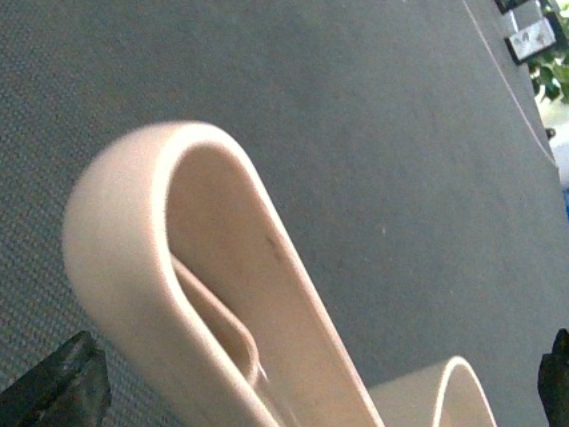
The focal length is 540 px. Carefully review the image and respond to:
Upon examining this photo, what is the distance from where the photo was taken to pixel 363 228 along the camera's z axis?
1.100ft

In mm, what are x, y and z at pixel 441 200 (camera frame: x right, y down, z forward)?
(141, -11, 486)

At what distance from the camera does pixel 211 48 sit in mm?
277

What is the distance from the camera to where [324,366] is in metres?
0.103

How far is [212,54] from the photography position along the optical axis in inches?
10.85

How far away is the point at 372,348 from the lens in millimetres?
286

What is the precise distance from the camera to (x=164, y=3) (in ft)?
0.852

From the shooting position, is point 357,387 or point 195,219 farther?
point 357,387

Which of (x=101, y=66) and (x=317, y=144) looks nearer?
(x=101, y=66)

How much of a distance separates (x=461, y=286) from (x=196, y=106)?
0.287 metres

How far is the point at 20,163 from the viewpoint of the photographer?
161mm

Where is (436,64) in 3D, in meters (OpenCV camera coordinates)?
(0.193, -0.190, 0.694)

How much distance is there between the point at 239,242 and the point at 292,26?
0.323 m

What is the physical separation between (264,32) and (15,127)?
0.204m

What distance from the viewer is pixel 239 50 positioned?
0.987 ft

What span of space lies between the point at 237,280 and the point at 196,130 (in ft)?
0.098

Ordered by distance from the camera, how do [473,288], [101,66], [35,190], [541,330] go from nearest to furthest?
1. [35,190]
2. [101,66]
3. [473,288]
4. [541,330]

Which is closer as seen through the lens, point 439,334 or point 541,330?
point 439,334

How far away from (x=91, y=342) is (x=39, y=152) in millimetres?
92

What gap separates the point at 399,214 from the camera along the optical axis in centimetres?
39.4

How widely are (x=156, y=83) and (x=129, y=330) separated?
0.596 ft

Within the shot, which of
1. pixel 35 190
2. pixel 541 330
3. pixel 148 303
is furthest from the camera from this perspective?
pixel 541 330

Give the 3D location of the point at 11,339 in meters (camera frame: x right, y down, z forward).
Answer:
(-0.071, 0.033, 0.138)
